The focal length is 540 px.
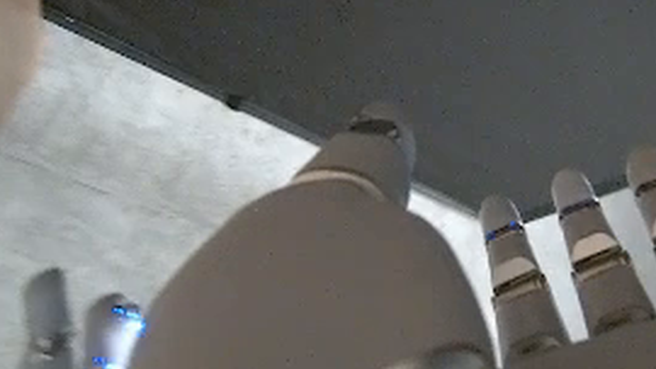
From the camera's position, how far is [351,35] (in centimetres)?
67.3

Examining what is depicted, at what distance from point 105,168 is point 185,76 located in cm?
18.0

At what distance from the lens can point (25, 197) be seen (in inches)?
35.49

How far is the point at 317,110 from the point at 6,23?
375 millimetres

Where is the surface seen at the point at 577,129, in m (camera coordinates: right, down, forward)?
(0.330, -0.068, 0.661)

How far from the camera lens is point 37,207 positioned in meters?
0.90

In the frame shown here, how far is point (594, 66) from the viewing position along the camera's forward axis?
55.6cm

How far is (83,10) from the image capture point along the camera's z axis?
0.85m

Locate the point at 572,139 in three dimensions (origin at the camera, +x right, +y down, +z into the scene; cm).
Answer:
(33.3, -5.8, 68.3)

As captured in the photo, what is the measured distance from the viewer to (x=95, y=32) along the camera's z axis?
887 millimetres

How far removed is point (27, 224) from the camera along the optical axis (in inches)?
35.19

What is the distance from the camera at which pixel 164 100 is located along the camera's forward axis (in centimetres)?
100.2

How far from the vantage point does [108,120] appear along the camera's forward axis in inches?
38.05

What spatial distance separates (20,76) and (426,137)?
57.2 cm

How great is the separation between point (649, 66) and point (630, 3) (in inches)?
3.51

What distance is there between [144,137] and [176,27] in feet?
0.76

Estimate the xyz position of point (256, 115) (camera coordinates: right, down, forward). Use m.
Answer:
(-0.104, -0.104, 0.952)
